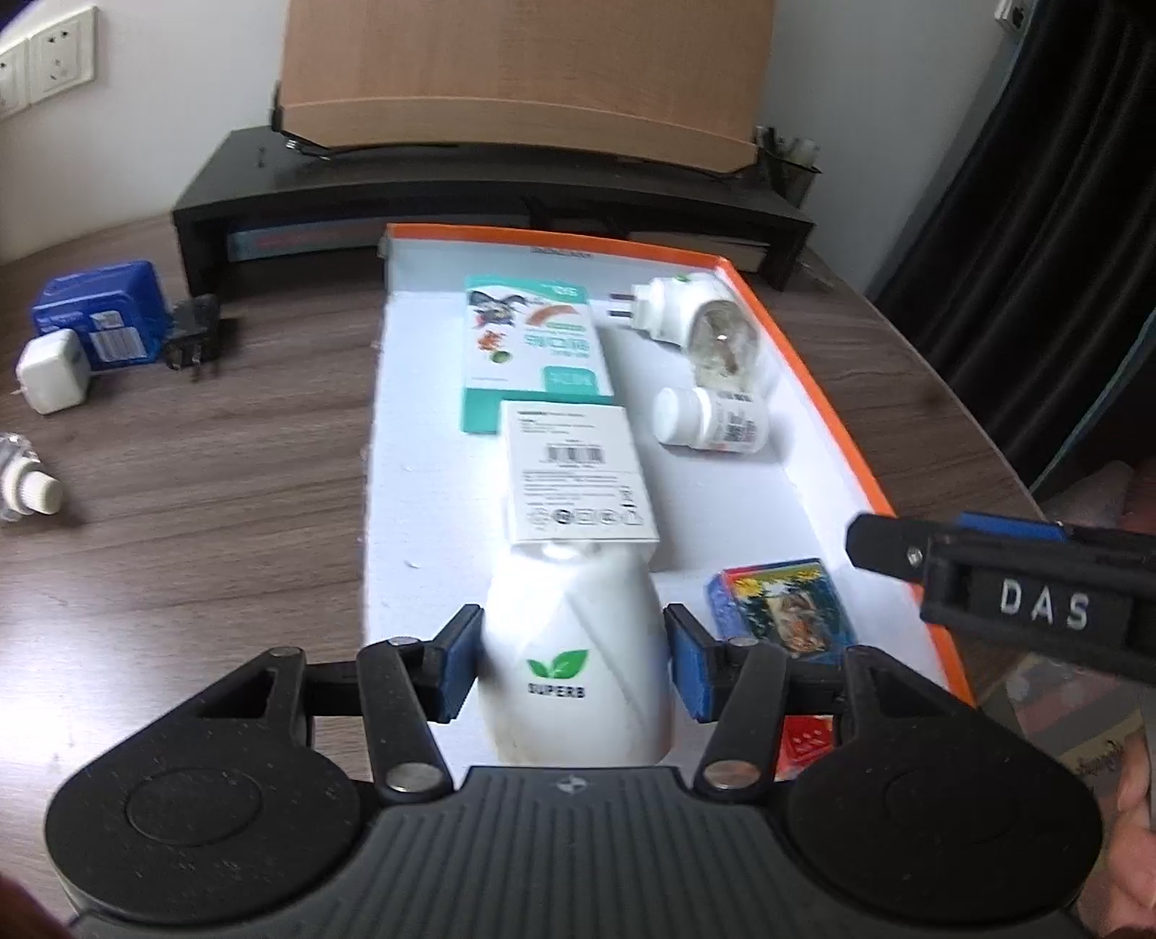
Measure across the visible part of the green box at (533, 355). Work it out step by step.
True size ≈ 6.9 cm
Edges: (464, 354), (604, 358)
Size in pixels = √((604 − 464)² + (358 − 354)²) = 140 px
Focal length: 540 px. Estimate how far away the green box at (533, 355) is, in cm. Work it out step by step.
Depth = focal length × true size / size in pixels = 540 × 6.9 / 140 = 26.6 cm
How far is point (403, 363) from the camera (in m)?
0.28
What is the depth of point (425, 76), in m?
0.28
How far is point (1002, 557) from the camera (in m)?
0.08
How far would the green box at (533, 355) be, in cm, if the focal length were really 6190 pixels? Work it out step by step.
Depth = focal length × true size / size in pixels = 6190 × 6.9 / 140 = 305.1 cm
